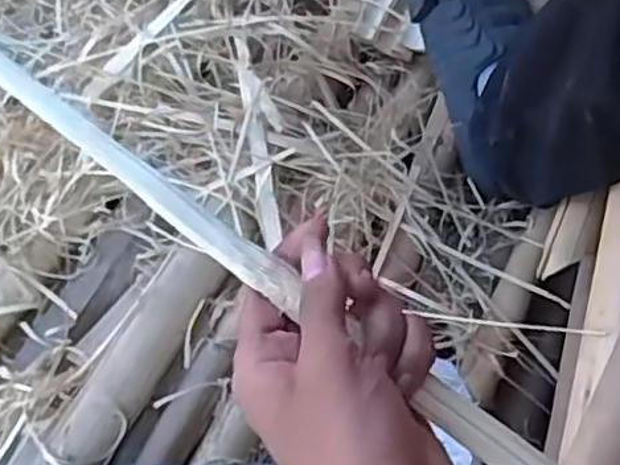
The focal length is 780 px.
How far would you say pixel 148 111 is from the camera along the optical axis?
75.2cm

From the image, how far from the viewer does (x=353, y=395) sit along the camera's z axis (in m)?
0.28

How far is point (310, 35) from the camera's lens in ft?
2.47

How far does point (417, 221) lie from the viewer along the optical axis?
0.71m

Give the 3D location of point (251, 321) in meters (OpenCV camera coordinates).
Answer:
(-0.022, 0.035, 0.328)

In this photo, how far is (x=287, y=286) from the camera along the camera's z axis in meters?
0.34

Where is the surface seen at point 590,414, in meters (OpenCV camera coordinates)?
(0.171, 0.111, 0.469)

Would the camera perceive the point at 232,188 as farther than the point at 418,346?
Yes

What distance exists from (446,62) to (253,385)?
19.10 inches

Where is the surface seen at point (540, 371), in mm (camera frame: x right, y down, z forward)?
(203, 122, 679)

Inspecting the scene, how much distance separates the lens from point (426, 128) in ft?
2.40

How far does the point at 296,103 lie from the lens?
726 mm

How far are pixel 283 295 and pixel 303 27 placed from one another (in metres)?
0.47

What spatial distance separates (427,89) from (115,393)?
1.288 feet

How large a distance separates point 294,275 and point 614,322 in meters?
0.29

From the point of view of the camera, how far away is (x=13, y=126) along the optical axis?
0.81 m

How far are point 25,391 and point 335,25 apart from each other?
16.38 inches

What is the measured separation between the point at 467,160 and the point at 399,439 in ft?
1.61

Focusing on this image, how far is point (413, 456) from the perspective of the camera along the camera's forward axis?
282 mm
